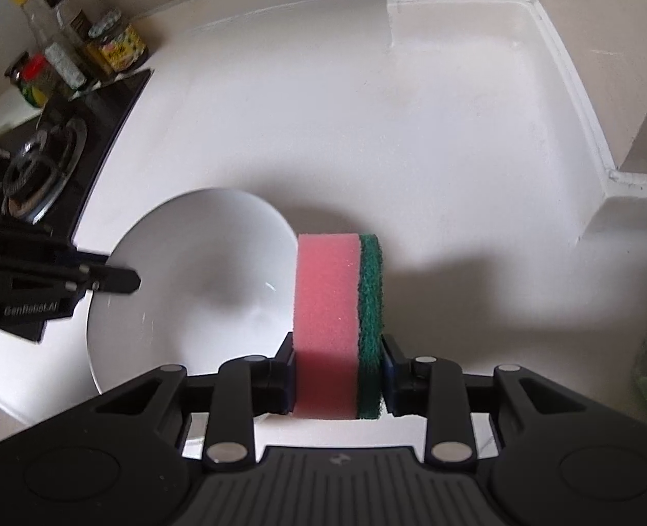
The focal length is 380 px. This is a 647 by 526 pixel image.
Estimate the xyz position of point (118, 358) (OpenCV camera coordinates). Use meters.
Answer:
(-0.122, 0.057, 0.199)

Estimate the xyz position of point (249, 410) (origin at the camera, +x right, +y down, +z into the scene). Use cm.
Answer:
(-1.5, 3.0, 7.2)

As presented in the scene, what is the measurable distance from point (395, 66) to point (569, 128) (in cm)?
18.3

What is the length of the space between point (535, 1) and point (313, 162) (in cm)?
27.0

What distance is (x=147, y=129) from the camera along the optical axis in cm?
40.8

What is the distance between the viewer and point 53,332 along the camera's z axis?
32.2 cm

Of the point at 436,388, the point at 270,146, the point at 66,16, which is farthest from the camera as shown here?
the point at 66,16

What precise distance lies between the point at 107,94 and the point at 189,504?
606mm

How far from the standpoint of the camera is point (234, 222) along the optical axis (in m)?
0.236

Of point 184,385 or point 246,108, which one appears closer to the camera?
point 184,385

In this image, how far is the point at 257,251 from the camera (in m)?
0.242

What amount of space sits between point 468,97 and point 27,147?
56.9 centimetres

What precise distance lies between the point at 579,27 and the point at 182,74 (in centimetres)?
45.4

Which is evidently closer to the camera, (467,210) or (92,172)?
(467,210)

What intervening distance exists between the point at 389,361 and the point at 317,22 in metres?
0.439

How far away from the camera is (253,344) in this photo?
251mm

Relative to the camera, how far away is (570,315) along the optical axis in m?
0.205

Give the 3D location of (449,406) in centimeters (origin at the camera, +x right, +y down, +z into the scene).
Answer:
(2.6, 3.0, 7.2)

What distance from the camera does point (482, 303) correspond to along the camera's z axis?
22.7cm

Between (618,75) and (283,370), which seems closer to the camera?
(283,370)

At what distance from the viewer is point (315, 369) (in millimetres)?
121

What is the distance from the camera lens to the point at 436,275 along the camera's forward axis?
243 mm

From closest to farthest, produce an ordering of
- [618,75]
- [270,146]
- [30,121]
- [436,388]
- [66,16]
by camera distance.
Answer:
[436,388] → [618,75] → [270,146] → [66,16] → [30,121]
